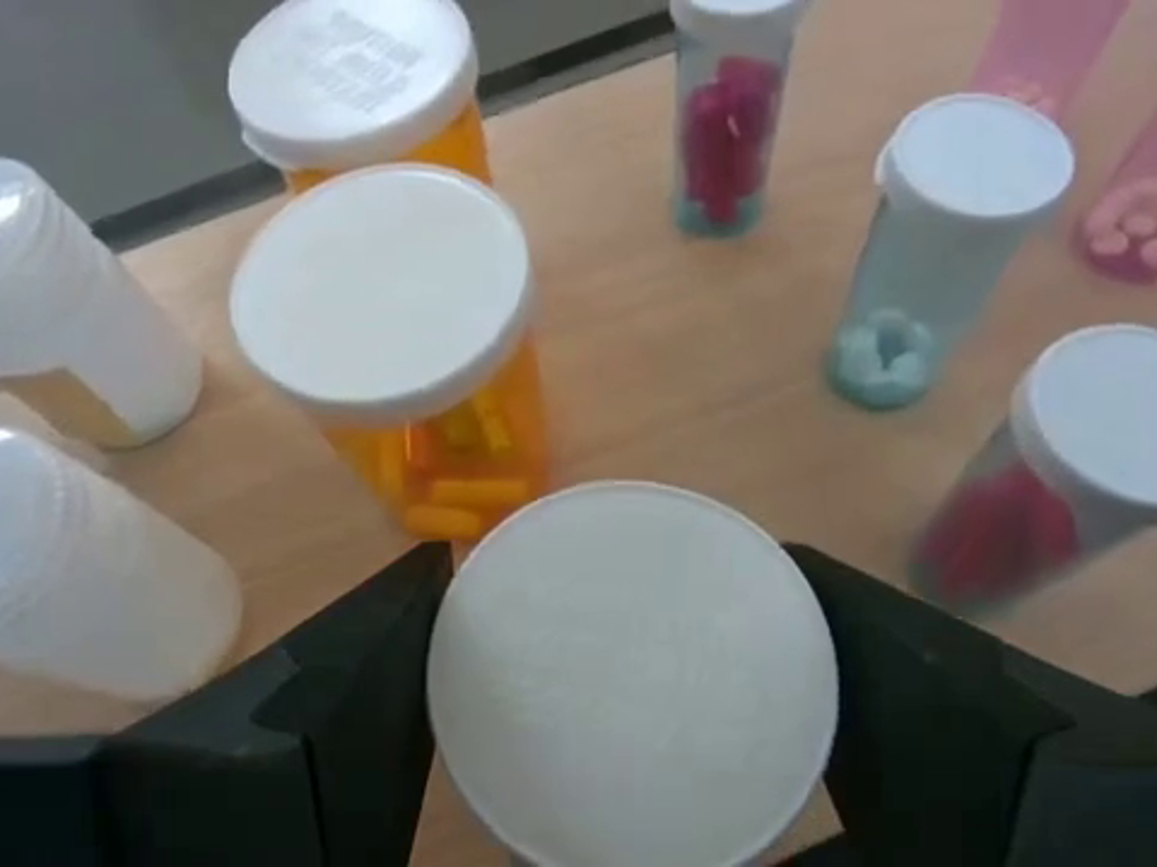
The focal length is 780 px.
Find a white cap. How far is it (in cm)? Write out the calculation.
Location: (630, 670)
Edge pixels: (427, 674), (835, 674)
Span in the image = 835 − 427 = 408 px
Real span ≈ 4.4 cm
Distance = focal length × real span / span in the image = 780 × 4.4 / 408 = 8.4 cm
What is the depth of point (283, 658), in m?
0.071
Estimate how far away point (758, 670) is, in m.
0.083
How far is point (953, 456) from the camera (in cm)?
16.1
